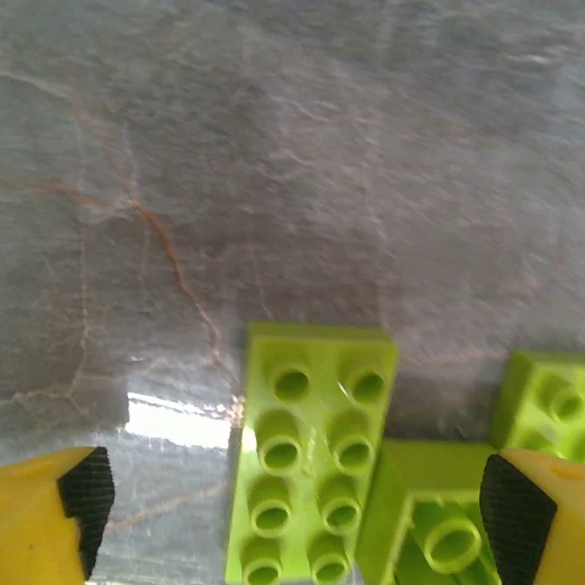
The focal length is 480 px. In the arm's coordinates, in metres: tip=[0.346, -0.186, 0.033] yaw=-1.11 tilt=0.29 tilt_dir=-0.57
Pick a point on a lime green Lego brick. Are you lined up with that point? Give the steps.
Lime green Lego brick: pixel (317, 378)
Spot straight below the gripper: (290, 452)
Offset right in the picture ≈ 0.007 m
Offset up in the picture ≈ 0.014 m
Picture right, in the arm's axes = (cos(yaw), sin(yaw)) = (cos(-1.11), sin(-1.11)) = (0.445, -0.896)
Picture up, in the arm's axes = (-sin(yaw), cos(yaw)) = (0.896, 0.445)
Move = offset right × picture right + offset up × picture up = 0.007 × (0.445, -0.896) + 0.014 × (0.896, 0.445) = (0.016, 0.000) m
Goal = tip + move = (0.346, -0.186) + (0.016, 0.000) = (0.362, -0.186) m
Distance to move = √(0.016² + 0.000²) = 0.016 m
Lined up (within 0.02 m)? 0.016 < 0.02, so yes
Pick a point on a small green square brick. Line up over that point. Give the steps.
Small green square brick: pixel (423, 536)
Spot straight below the gripper: (290, 452)
Offset right in the picture ≈ 0.028 m
Offset up in the picture ≈ -0.022 m
Picture right, in the arm's axes = (cos(yaw), sin(yaw)) = (cos(-1.11), sin(-1.11)) = (0.445, -0.896)
Picture up, in the arm's axes = (-sin(yaw), cos(yaw)) = (0.896, 0.445)
Move = offset right × picture right + offset up × picture up = 0.028 × (0.445, -0.896) + (-0.022) × (0.896, 0.445) = (-0.007, -0.035) m
Goal = tip + move = (0.346, -0.186) + (-0.007, -0.035) = (0.339, -0.221) m
Distance to move = √((-0.007)² + (-0.035)²) = 0.036 m
Lined up before moving (within 0.02 m)? 0.036 ≥ 0.02, so no
